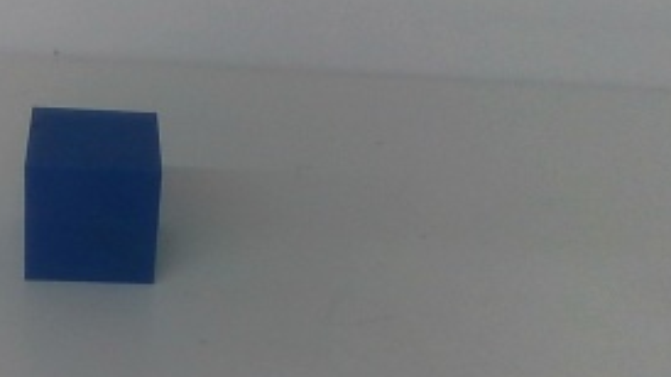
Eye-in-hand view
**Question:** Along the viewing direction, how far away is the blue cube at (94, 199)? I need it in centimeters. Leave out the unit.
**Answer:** 40.5

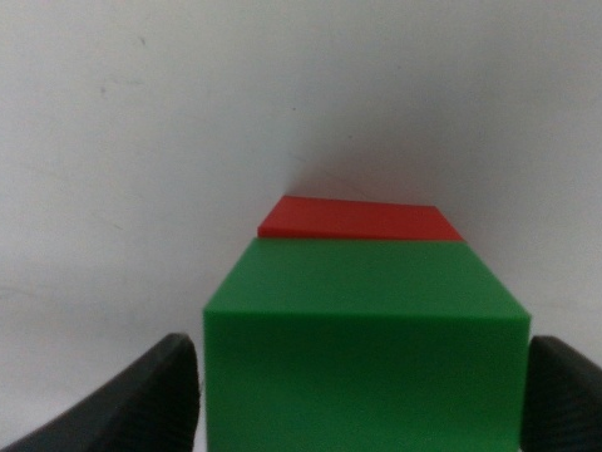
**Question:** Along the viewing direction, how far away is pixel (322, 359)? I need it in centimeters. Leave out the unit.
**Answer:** 10.2

